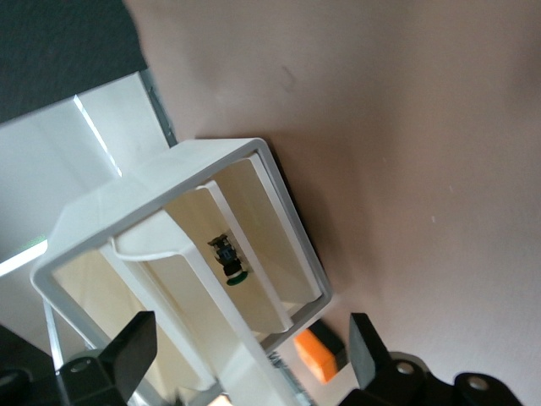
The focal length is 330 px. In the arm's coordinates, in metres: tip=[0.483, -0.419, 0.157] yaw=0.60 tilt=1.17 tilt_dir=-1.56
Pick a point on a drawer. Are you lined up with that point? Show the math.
Drawer: at (283, 203)
Spot straight below the gripper: (446, 174)
Offset right in the picture ≈ -0.154 m
Offset up in the picture ≈ -0.186 m
Picture right, in the arm's axes = (cos(yaw), sin(yaw)) = (cos(0.60), sin(0.60)) = (0.825, 0.565)
Picture up, in the arm's axes = (-sin(yaw), cos(yaw)) = (-0.565, 0.825)
Move = offset right × picture right + offset up × picture up = -0.154 × (0.825, 0.565) + (-0.186) × (-0.565, 0.825) = (-0.022, -0.240) m
Goal = tip + move = (0.483, -0.419) + (-0.022, -0.240) = (0.461, -0.659) m
Length of the move = √((-0.022)² + (-0.240)²) = 0.241 m
Lined up (within 0.02 m)? 0.241 ≥ 0.02, so no
